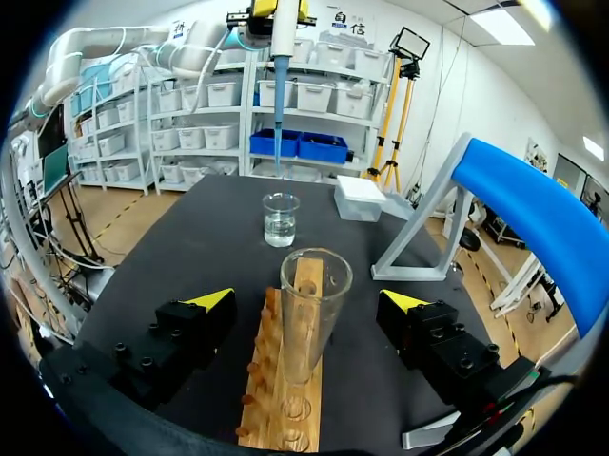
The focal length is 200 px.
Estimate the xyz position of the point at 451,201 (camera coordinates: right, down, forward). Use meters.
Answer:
(2.039, -0.285, 2.335)

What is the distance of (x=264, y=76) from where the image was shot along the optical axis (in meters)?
1.559

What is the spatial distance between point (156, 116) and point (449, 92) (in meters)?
3.379

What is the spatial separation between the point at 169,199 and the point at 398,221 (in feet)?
7.473

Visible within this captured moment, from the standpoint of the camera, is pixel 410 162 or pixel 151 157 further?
pixel 410 162

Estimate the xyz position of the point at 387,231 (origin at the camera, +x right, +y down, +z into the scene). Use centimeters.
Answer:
(19.1, 2.3, 45.9)

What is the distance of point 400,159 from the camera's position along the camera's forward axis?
216.5cm

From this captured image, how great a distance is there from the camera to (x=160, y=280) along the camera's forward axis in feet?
0.831

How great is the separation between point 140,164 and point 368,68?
101.42 inches

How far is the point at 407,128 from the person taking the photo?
196.3 centimetres

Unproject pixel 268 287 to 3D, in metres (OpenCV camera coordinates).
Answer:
(-0.061, 0.100, 0.291)

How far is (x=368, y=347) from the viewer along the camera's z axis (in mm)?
219

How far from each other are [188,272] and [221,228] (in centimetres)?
13.0

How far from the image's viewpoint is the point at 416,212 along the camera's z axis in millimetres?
267

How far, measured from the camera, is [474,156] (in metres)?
0.178

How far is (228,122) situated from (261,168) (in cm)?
71.3

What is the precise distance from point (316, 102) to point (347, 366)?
1636mm

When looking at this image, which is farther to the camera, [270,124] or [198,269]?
[270,124]

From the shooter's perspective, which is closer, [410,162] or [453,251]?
[453,251]

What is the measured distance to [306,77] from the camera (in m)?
1.645

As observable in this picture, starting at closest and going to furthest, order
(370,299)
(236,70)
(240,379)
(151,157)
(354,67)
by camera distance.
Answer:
(240,379) < (370,299) < (354,67) < (236,70) < (151,157)

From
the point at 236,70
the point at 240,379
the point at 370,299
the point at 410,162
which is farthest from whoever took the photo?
the point at 410,162

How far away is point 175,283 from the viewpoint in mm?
258
